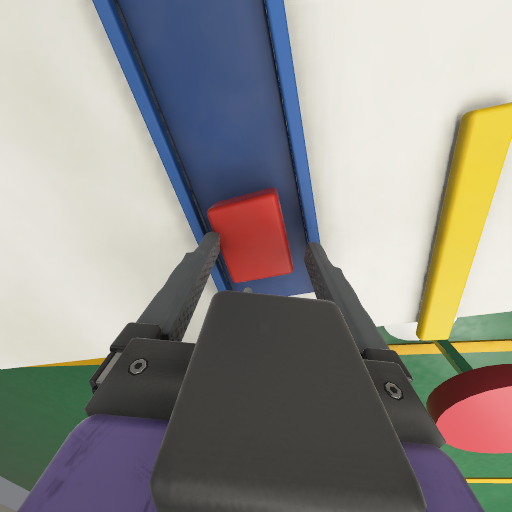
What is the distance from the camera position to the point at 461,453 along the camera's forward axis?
180.2 centimetres

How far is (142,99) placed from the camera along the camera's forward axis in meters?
0.145

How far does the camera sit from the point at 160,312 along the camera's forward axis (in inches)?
3.29

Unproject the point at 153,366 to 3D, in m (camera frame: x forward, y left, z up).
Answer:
(0.054, 0.027, -0.029)

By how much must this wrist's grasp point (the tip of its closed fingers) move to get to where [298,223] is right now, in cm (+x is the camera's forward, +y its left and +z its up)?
(1.6, -3.2, 2.1)

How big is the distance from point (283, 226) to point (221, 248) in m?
0.054

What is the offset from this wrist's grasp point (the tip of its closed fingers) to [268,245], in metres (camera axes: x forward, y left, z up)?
(-0.004, -0.004, 0.001)

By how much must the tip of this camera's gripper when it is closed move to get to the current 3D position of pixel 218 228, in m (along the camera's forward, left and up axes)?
(-0.006, 0.035, 0.014)

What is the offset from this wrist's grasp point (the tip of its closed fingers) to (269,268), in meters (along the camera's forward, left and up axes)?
(0.006, -0.006, -0.018)

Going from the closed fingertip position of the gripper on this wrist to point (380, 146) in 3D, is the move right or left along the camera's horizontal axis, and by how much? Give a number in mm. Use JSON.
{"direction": "right", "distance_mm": 91}

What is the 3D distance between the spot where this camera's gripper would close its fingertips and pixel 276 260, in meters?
0.016

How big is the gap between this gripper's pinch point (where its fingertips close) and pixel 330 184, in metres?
0.079

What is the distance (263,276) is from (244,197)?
2.67 inches

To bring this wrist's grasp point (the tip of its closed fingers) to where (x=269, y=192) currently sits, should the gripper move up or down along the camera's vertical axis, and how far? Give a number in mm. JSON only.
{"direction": "up", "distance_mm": 39}

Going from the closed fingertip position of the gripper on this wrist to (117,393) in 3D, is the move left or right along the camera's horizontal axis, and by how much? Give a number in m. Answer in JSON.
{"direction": "left", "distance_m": 0.038}

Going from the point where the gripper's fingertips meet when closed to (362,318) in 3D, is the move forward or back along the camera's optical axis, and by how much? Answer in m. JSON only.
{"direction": "back", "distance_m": 0.077}

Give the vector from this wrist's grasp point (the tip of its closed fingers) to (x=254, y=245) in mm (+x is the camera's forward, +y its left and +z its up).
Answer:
(-2, 7, 1)

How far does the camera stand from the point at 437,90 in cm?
14.2

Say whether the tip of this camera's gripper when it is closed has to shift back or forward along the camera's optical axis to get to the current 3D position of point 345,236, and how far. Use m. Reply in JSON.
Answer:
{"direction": "forward", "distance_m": 0.028}

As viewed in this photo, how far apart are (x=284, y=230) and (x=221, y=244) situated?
0.171ft
